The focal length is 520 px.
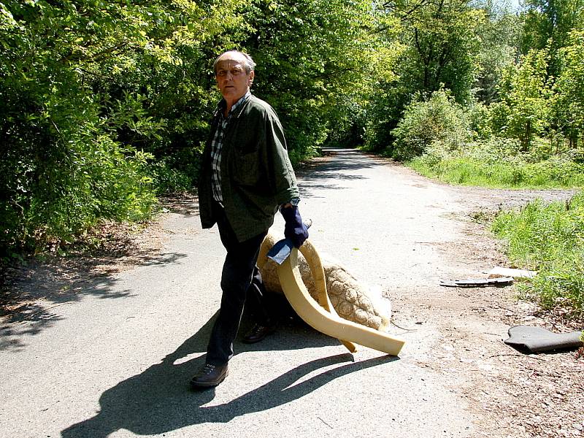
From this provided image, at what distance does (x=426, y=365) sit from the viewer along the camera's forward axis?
3.74m

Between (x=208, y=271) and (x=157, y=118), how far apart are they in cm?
753

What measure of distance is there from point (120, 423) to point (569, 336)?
329 cm

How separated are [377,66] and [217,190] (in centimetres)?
2015

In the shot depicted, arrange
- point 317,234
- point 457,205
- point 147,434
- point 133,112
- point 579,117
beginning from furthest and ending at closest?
1. point 579,117
2. point 457,205
3. point 317,234
4. point 133,112
5. point 147,434

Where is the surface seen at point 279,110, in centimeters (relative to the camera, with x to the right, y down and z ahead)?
(-47, -424, 2038)

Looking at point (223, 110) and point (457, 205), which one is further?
point (457, 205)

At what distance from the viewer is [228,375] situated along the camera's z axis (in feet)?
11.7

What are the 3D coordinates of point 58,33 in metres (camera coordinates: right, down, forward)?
(-2.60, -2.07, 5.80)

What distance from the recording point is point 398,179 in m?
19.5

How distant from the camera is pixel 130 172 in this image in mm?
6688

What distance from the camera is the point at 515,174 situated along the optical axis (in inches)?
702

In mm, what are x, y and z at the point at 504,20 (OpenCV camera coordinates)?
(26904, -25058, 65938)

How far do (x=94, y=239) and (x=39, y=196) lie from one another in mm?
1723

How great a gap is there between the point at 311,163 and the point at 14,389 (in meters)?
26.7

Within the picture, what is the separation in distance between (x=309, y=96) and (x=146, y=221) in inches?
501

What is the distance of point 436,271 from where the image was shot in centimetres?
642

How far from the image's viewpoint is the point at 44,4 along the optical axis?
16.4ft

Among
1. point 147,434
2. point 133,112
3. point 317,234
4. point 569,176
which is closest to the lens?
point 147,434

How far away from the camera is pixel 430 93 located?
3725 cm

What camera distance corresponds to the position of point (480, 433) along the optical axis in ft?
9.46

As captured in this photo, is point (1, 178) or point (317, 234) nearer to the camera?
point (1, 178)

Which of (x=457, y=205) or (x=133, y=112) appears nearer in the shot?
(x=133, y=112)
